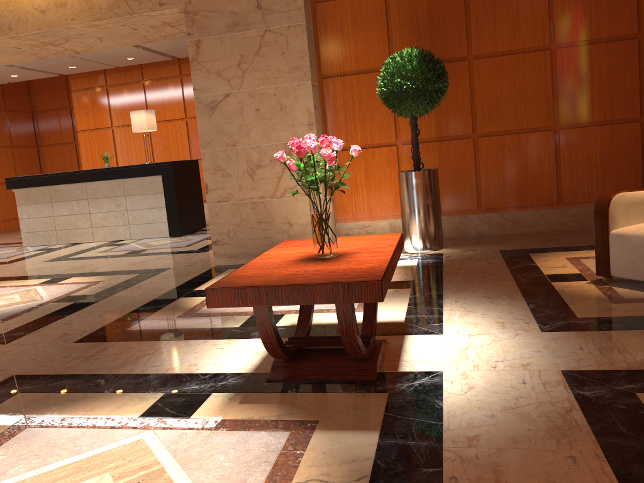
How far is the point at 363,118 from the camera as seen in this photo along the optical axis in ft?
19.9

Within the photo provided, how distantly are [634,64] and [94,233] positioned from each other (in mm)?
7651

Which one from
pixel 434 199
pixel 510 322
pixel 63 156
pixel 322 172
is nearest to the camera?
pixel 322 172

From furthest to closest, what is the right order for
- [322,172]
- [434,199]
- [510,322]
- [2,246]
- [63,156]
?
[63,156]
[2,246]
[434,199]
[510,322]
[322,172]

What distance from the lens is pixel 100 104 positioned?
11.0 metres

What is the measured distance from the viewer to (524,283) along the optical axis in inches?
154

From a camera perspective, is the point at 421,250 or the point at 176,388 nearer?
the point at 176,388

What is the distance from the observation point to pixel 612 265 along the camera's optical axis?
364cm

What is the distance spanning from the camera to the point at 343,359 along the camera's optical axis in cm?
267

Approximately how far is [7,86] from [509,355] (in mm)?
13065

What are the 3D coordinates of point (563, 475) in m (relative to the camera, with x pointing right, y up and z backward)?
(0.73, -0.77, -1.68)

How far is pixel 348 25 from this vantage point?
5964 millimetres

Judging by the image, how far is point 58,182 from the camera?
873cm

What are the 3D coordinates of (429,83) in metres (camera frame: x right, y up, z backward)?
(0.99, 1.24, -5.12)

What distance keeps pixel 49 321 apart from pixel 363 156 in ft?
11.4

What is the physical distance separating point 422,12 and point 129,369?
4581 millimetres

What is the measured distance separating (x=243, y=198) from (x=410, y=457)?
179 inches

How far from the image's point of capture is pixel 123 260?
6.68m

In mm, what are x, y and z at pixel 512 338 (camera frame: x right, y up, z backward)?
(979, -611, -2867)

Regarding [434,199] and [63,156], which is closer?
[434,199]

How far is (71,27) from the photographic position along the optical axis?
20.8 ft

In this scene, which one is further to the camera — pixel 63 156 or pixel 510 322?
pixel 63 156

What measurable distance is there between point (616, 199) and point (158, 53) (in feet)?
25.5
